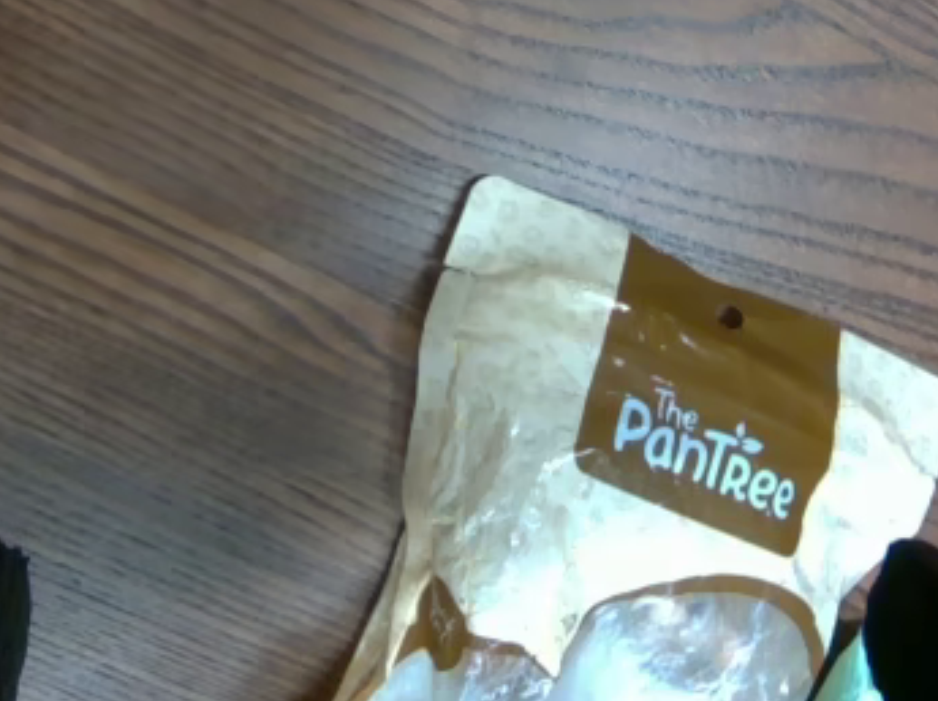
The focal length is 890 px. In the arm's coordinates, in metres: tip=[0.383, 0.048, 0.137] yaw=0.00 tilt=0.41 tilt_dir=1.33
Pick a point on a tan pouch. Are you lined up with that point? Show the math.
Tan pouch: pixel (678, 446)
Spot straight below the gripper: (373, 363)
Offset right in the picture ≈ 0.074 m
Offset up in the picture ≈ -0.016 m
Picture right, in the arm's axes = (cos(yaw), sin(yaw)) = (cos(0.00), sin(0.00)) = (1.000, 0.000)
Picture up, in the arm's axes = (-sin(yaw), cos(yaw)) = (0.000, 1.000)
Move = offset right · picture right + offset up · picture up = 0.074 · (1.000, 0.000) + (-0.016) · (0.000, 1.000) = (0.074, -0.016) m
New position = tip + move = (0.383, 0.048) + (0.074, -0.016) = (0.457, 0.032) m
Distance to move = √(0.074² + (-0.016)²) = 0.076 m
Lined up (within 0.02 m)? 0.076 ≥ 0.02, so no
